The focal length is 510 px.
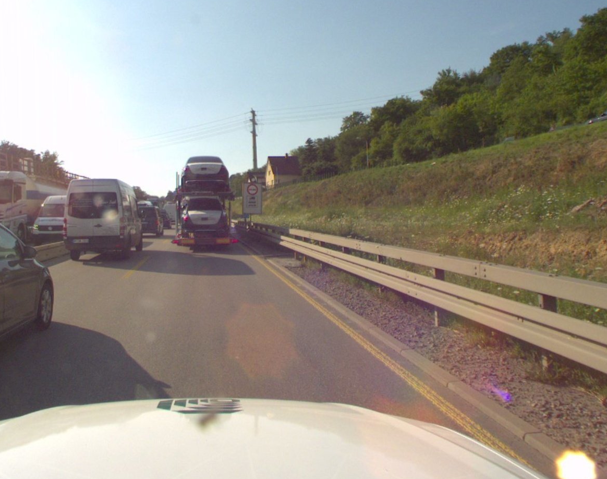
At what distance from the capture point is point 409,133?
79.6 metres

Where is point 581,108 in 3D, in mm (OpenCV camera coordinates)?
(29258, -14463, 63182)

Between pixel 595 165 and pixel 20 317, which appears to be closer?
pixel 20 317

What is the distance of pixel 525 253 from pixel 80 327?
1210cm

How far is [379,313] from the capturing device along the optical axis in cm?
767

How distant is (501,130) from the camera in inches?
2825

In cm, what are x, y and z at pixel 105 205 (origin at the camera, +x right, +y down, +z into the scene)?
(-600, -99, 1424)

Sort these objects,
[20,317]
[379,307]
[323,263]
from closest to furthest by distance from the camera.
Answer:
[20,317] → [379,307] → [323,263]

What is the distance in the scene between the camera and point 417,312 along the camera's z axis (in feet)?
24.4

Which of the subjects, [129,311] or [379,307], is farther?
[379,307]

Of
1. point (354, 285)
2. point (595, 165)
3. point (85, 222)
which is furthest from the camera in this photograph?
point (595, 165)

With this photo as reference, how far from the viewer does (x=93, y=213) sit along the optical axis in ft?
46.3

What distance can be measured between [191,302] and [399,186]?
140 ft

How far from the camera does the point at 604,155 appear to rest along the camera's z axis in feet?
106

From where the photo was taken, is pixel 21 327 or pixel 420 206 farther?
pixel 420 206

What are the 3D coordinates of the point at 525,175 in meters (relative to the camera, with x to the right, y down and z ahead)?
(13.60, -4.20, 36.48)

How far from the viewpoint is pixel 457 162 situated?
46577 millimetres

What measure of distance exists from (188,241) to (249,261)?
177 inches

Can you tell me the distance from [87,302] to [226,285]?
2976mm

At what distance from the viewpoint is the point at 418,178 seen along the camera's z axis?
47492mm

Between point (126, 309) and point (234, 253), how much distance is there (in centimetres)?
1074

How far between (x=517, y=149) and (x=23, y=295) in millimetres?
42150

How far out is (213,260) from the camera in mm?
15749
